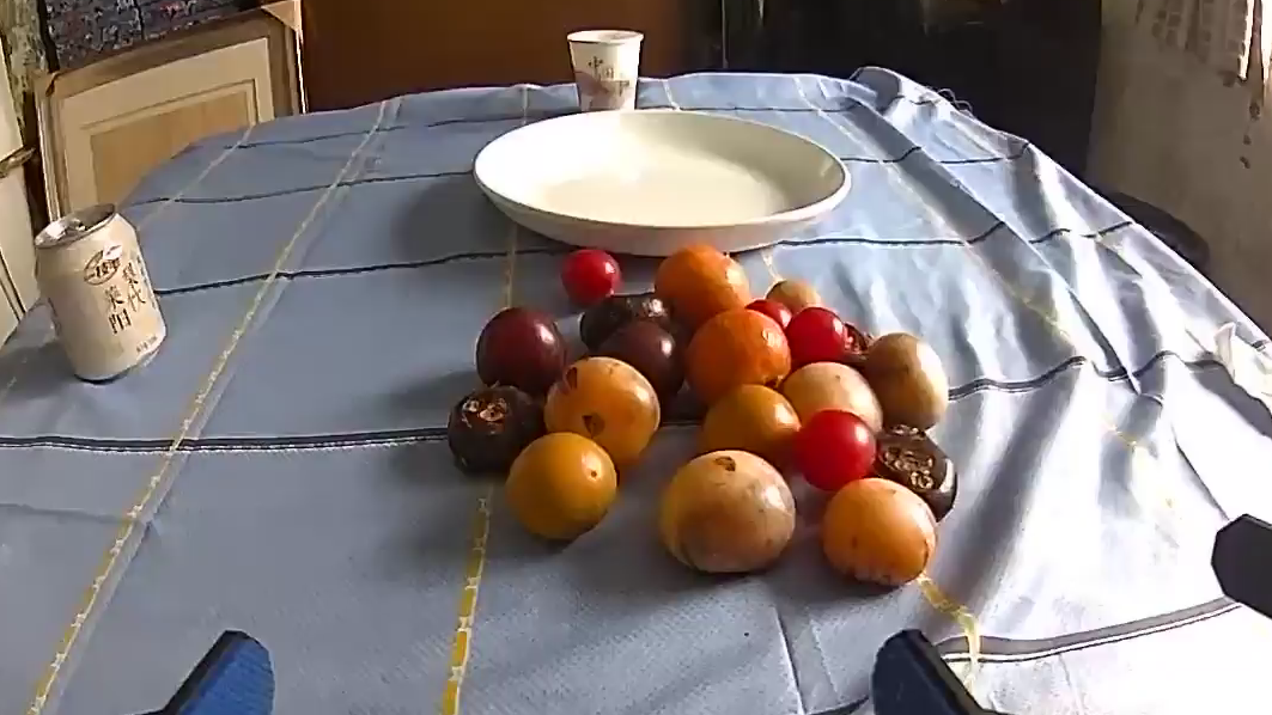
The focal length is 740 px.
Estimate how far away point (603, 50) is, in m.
0.633
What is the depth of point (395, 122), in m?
0.715
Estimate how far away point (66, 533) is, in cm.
27.3
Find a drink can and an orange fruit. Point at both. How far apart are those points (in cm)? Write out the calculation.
Drink can: at (92, 275), depth ≈ 33.3 cm
Orange fruit: at (698, 281), depth ≈ 34.2 cm
Gap across the image ≈ 32.1 cm
Depth gap = 34.2 - 33.3 = 0.9 cm
Distance = √(gap across the image² + depth gap²) = √(32.1² + 0.9²) = 32.1 cm
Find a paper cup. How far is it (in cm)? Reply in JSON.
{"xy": [604, 60], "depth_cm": 64.0}
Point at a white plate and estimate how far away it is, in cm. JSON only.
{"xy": [644, 184], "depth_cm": 52.8}
